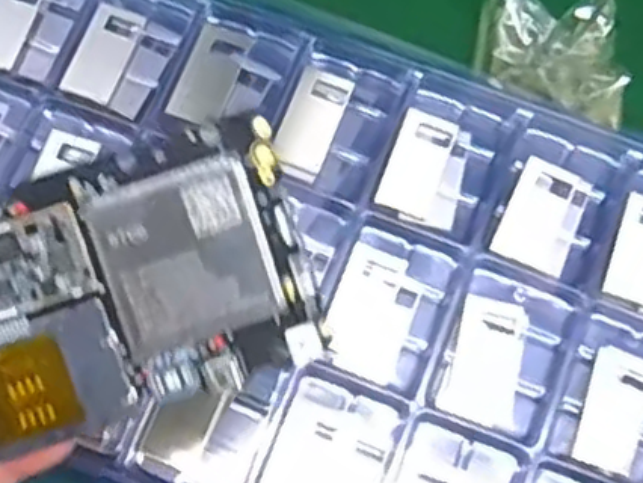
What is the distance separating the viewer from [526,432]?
35.6cm

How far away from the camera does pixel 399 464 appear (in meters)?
0.346

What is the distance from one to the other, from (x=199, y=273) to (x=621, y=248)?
0.670ft

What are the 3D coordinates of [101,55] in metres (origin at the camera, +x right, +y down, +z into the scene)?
(-0.095, -0.080, 0.396)

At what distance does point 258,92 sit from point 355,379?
0.128 meters

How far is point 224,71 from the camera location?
15.44 inches

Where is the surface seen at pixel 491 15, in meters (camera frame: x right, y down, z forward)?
(0.074, -0.099, 0.420)

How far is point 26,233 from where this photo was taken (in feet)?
0.757

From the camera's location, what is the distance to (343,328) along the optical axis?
1.181ft

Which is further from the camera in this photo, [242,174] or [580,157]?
[580,157]

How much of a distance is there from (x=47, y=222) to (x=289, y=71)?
18.0cm

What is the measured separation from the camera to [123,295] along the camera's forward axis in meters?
0.233

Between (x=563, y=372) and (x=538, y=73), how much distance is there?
0.434 feet

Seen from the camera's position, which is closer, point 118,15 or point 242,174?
point 242,174

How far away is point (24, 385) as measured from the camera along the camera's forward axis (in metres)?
0.233

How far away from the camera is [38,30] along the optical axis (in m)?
0.398

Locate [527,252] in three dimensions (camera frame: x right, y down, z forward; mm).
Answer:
(80, 5, 373)

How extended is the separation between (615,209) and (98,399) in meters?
0.233

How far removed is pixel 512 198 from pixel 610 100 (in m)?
0.065

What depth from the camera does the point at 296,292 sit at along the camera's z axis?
23.8 cm
